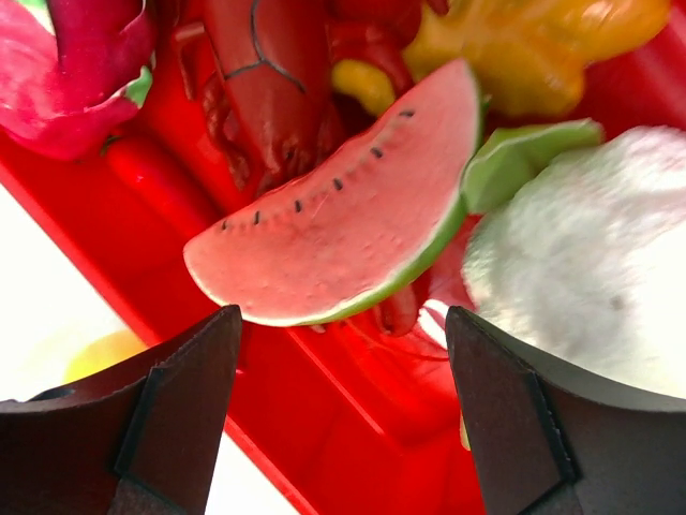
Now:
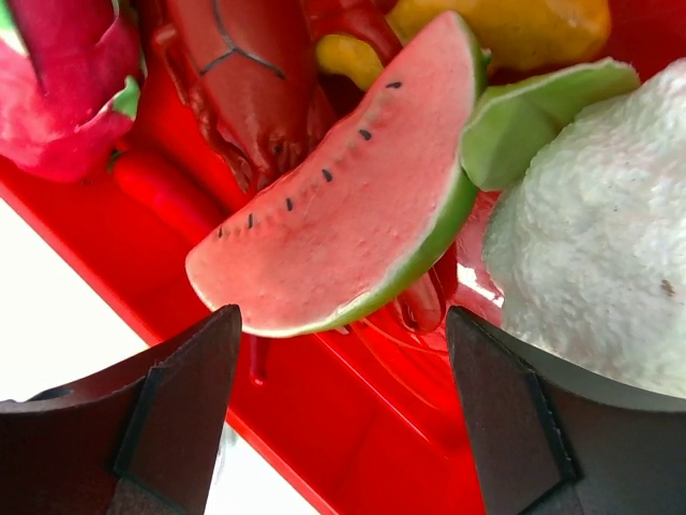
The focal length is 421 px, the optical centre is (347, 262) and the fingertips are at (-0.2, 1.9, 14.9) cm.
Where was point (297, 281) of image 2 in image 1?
[302, 276]
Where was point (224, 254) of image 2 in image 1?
[227, 246]
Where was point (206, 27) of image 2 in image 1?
[240, 36]
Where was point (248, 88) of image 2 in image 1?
[270, 97]
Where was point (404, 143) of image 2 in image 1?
[413, 164]
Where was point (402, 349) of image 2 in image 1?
[373, 350]
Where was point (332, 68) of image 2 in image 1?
[345, 89]
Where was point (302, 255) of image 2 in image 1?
[308, 253]
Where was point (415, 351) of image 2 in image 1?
[386, 352]
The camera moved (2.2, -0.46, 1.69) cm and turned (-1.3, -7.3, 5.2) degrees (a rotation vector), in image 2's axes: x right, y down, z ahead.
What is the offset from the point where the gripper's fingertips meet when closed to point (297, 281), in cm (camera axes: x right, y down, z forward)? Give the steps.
Same point in image 1: (302, 276)
Lens distortion: small
Corrected for the turn = (302, 276) rotated by (1.3, 7.3, -5.2) degrees = (357, 268)
Disparity in x = 357 − 297 = 60 px
Pixels from centre = 357 − 347 = 10 px
Depth = (focal length × move right − pixels from centre × move ahead) ÷ disparity = (421 × 2.2 − 10 × 1.69) ÷ 60 = (926.2 − 16.9) ÷ 60 = 909.3 ÷ 60 = 15.2 cm
Right of the camera = (x − centre x) × depth ÷ focal length = (297 − 347) × 15.2 ÷ 421 = -1.8 cm
Down from the camera = (y − centre y) × depth ÷ focal length = (281 − 262) × 15.2 ÷ 421 = 0.7 cm
Offset = (right, down, depth) − fingertips = (-1.8, 0.7, 15.2) − (-0.2, 1.9, 14.9) = (-1.6, -1.2, 0.3) cm
Would closing now pinch that exact spot? maybe
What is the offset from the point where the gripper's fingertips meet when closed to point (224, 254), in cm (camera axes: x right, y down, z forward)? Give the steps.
Same point in image 1: (227, 246)
Lens distortion: small
Corrected for the turn = (227, 246) rotated by (1.3, 7.3, -5.2) degrees = (282, 245)
Disparity in x = 282 − 224 = 58 px
Pixels from centre = 282 − 347 = -65 px
Depth = (focal length × move right − pixels from centre × move ahead) ÷ disparity = (421 × 2.2 − (-65) × 1.69) ÷ 58 = (926.2 − (-109.85)) ÷ 58 = 1036.05 ÷ 58 = 17.9 cm
Right of the camera = (x − centre x) × depth ÷ focal length = (224 − 347) × 17.9 ÷ 421 = -5.2 cm
Down from the camera = (y − centre y) × depth ÷ focal length = (254 − 262) × 17.9 ÷ 421 = -0.3 cm
Offset = (right, down, depth) − fingertips = (-5.2, -0.3, 17.9) − (-0.2, 1.9, 14.9) = (-5.0, -2.2, 3.0) cm
Would closing now pinch that exact spot? no
